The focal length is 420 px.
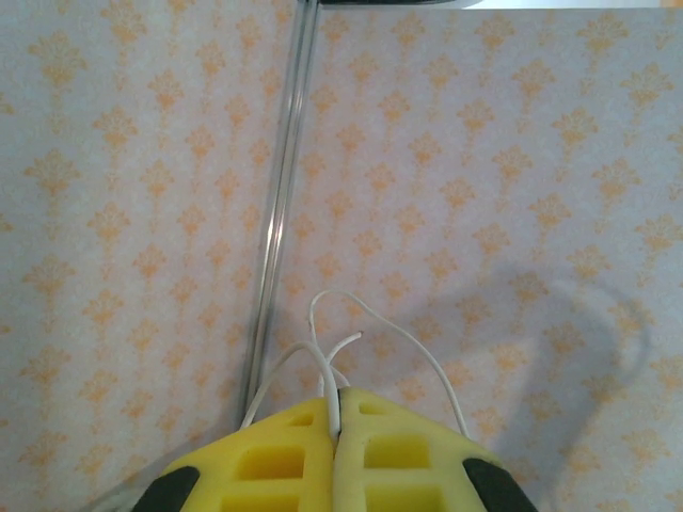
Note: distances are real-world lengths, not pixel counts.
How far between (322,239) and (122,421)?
0.463 metres

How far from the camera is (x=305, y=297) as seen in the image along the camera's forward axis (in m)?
0.858

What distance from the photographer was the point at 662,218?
57.1cm

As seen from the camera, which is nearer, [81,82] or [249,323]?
[81,82]

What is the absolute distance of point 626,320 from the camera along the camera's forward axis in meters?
0.606

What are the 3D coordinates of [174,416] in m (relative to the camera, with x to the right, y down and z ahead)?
(-0.298, 0.294, 0.768)

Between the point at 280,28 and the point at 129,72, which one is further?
the point at 280,28

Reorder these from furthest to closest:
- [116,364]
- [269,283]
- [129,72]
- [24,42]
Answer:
[269,283]
[116,364]
[129,72]
[24,42]

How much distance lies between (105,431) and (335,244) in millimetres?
491

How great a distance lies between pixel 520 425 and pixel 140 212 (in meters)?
0.684

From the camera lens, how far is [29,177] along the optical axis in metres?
0.458

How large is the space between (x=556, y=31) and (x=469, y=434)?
0.658 meters

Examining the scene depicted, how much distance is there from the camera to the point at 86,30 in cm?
46.8

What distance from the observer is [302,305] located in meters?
0.865

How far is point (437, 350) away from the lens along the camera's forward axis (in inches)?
29.35

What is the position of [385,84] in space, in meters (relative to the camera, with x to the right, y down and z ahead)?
(0.086, -0.300, 0.728)

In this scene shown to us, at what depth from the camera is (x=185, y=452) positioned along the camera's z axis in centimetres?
82.5

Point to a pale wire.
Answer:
[371, 313]
